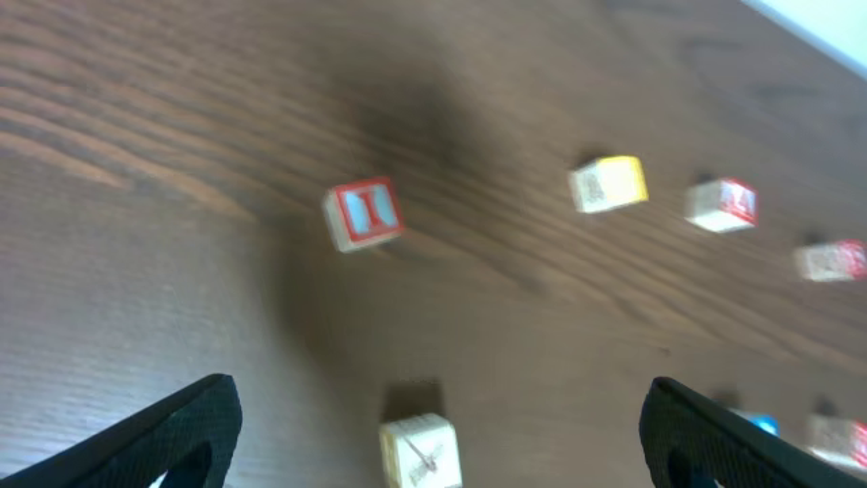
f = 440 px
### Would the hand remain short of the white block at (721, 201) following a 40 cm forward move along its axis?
no

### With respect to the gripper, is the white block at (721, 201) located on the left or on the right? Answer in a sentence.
Relative to the gripper, the white block at (721, 201) is on the right.

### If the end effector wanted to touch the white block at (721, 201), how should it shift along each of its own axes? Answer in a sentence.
The fingertips will meet the white block at (721, 201) after a gripper-frame move of 21.6 cm right, 4.4 cm down and 24.2 cm forward.

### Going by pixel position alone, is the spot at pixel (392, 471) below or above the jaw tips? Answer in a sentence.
The spot at pixel (392, 471) appears below the jaw tips in the picture.

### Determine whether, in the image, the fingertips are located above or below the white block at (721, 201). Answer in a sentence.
In the image, the fingertips are below the white block at (721, 201).

